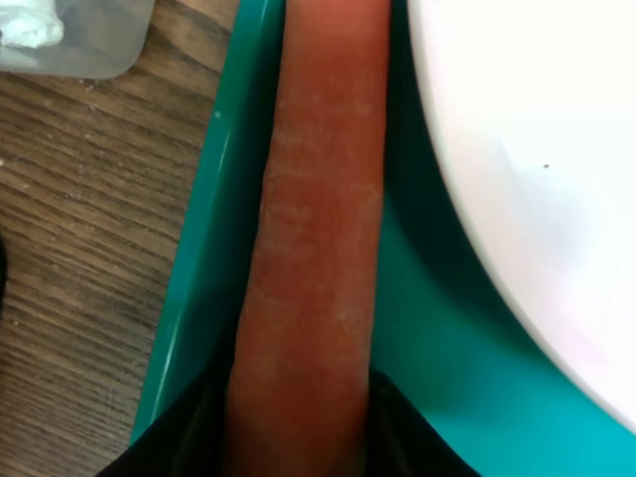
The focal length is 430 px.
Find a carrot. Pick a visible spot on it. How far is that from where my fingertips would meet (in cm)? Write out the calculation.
Where the fingertips would meet: pixel (287, 392), depth ≈ 9.5 cm
Carrot: pixel (300, 371), depth ≈ 7.3 cm
Ahead = object depth - fingertip depth = 7.3 - 9.5 = -2.2 cm
Right of the fingertips ≈ 0.2 cm
Down from the fingertips ≈ -1.1 cm
Total distance = √(ahead² + right² + down²) = √((-2.2)² + 0.2² + (-1.1)²) = 2.5 cm
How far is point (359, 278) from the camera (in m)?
0.077
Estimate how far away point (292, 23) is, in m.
0.080
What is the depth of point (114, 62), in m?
0.086
